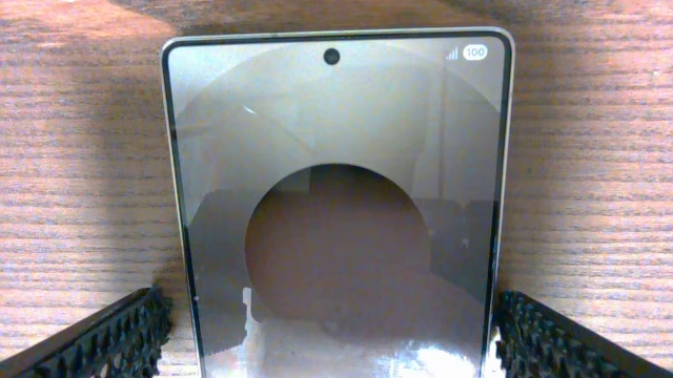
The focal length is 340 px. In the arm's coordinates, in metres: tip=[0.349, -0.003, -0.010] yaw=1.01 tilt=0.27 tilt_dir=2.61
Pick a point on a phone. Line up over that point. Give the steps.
Phone: pixel (338, 126)
Where the gripper would land: (335, 310)
Error right in the image ≈ 0.000 m
Error up in the image ≈ 0.051 m
Image right, in the arm's axes = (cos(yaw), sin(yaw)) = (cos(1.01), sin(1.01)) = (0.532, 0.847)
Image up, in the arm's axes = (-sin(yaw), cos(yaw)) = (-0.847, 0.532)
Move = error right × image right + error up × image up = 0.000 × (0.532, 0.847) + 0.051 × (-0.847, 0.532) = (-0.043, 0.027) m
Target = tip + move = (0.349, -0.003) + (-0.043, 0.027) = (0.306, 0.024) m
Distance to move = √((-0.043)² + 0.027²) = 0.051 m
Lined up to begin with (within 0.02 m)? 0.051 ≥ 0.02, so no
